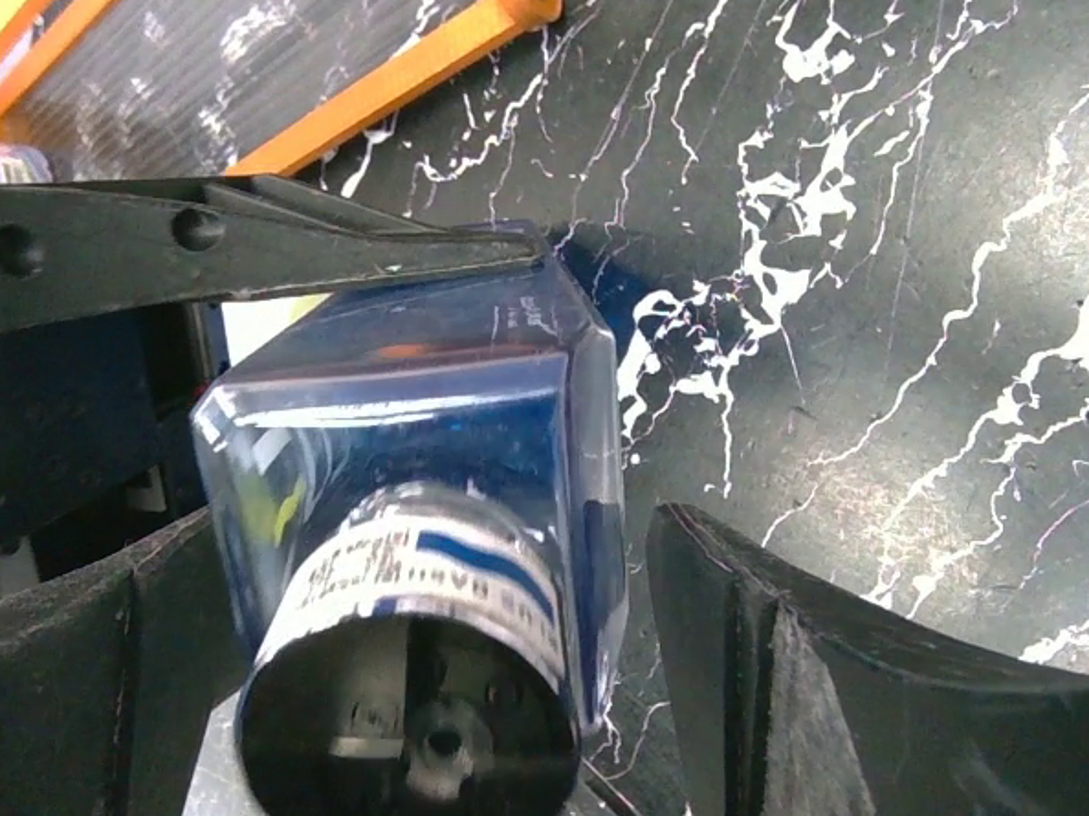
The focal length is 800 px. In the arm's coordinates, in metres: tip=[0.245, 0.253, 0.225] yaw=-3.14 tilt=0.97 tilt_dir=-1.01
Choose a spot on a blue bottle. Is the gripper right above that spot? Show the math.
Blue bottle: at (406, 435)
Going straight down, the gripper lands at: (448, 518)
Offset right in the image ≈ 0.019 m, after correcting for the viewing angle (in raw pixels, the point is left of the landing spot)
Offset up in the image ≈ 0.019 m
Image right, in the arm's axes = (cos(yaw), sin(yaw)) = (cos(-3.14), sin(-3.14)) = (-1.000, -0.002)
Image up, in the arm's axes = (-sin(yaw), cos(yaw)) = (0.002, -1.000)
Move = offset right × image right + offset up × image up = 0.019 × (-1.000, -0.002) + 0.019 × (0.002, -1.000) = (-0.019, -0.019) m
Target = tip + move = (0.245, 0.253) + (-0.019, -0.019) = (0.226, 0.234) m
Length of the move = √((-0.019)² + (-0.019)²) = 0.027 m
Lined up (within 0.02 m)? 0.027 ≥ 0.02, so no
